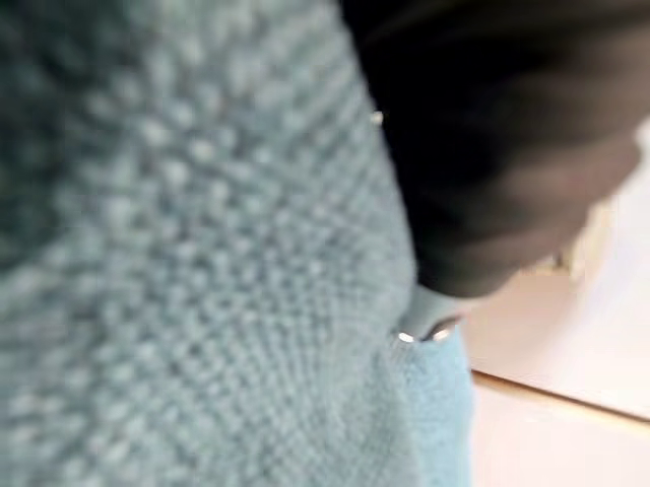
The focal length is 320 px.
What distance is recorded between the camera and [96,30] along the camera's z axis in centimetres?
2.9

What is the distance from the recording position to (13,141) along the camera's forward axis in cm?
3.0

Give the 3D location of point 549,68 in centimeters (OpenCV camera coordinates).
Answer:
(3.7, -3.3, 5.3)

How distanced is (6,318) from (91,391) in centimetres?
1.0

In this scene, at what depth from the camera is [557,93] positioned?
0.182ft

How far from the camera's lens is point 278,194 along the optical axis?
4.1 cm

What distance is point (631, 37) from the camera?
0.232 feet

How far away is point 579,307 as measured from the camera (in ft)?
2.36

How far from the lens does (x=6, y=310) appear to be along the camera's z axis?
0.03 m

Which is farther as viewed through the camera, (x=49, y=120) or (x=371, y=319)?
(x=371, y=319)

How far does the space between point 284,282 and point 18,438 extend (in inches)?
1.21

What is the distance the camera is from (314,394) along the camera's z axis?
0.05 metres

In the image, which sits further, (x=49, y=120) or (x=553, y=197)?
(x=553, y=197)

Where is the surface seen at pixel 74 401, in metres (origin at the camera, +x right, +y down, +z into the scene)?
(-0.026, 0.014, 0.032)

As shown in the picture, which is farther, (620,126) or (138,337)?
(620,126)

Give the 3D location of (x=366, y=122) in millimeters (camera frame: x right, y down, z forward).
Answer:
(5, -20, 46)

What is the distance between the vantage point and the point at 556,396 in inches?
29.58

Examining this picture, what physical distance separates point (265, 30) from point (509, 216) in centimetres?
6.2

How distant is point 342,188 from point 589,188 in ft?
0.21

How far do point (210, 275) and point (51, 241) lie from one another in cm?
1.5

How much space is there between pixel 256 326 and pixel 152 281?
1.3 centimetres
